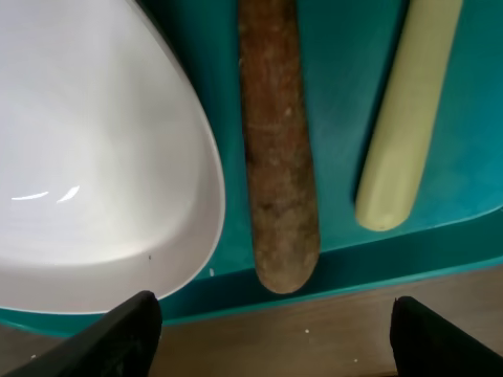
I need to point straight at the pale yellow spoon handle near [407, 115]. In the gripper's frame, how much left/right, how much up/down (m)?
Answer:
right by 0.041 / up by 0.046
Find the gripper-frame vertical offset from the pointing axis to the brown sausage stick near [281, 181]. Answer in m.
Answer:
up by 0.029
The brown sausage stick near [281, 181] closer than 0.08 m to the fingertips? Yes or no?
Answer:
yes
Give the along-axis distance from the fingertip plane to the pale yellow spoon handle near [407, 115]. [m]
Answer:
0.034
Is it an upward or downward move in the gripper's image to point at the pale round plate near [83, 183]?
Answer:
up
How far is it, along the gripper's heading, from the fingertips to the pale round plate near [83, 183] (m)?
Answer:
0.050
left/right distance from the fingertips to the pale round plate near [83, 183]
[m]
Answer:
left by 0.075
